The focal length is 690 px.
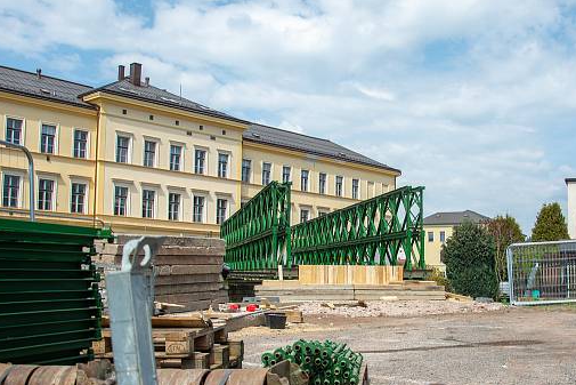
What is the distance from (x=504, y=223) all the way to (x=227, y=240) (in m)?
29.3

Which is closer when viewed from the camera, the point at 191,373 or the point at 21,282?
the point at 191,373

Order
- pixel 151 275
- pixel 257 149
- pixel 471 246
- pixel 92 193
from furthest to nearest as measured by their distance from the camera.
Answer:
pixel 257 149 → pixel 92 193 → pixel 471 246 → pixel 151 275

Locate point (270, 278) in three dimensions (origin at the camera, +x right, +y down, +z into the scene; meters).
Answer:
(-0.67, 3.43, 27.52)

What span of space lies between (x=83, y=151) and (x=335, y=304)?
3042cm

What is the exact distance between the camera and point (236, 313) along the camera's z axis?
547 inches

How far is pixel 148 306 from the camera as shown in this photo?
3.00m

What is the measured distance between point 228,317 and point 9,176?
3747 cm

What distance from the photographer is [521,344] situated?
12.7 meters

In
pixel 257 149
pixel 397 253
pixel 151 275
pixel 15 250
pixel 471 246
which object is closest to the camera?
pixel 151 275

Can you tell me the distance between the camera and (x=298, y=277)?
2621 centimetres

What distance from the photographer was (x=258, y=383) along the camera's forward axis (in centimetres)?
329

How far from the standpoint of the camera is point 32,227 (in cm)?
601

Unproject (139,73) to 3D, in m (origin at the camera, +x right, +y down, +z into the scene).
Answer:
(-11.35, -9.10, 54.91)

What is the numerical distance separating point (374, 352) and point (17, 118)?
129ft

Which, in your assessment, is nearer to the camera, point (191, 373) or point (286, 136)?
point (191, 373)

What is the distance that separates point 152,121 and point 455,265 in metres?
24.2

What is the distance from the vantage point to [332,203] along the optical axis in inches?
2519

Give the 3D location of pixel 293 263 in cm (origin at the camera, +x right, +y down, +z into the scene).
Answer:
(32, 384, 3717)

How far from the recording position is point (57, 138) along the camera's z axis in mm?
47229

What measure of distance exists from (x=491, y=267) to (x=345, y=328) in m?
25.7

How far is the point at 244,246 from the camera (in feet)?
117

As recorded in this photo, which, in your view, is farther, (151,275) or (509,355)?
(509,355)
